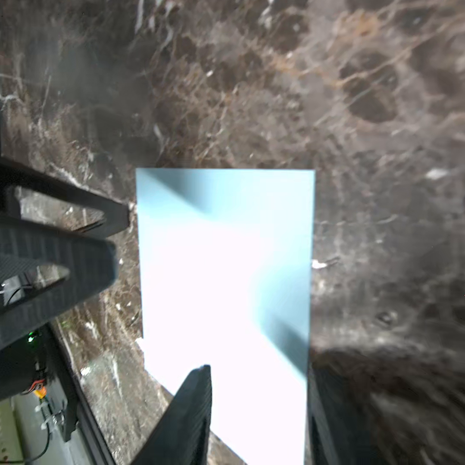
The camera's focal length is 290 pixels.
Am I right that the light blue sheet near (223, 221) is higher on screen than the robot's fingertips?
yes
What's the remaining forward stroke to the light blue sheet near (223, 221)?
4.5 centimetres
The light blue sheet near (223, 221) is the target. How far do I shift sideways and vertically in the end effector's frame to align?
1.4 centimetres left, 3.1 centimetres up
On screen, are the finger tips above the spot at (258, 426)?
yes
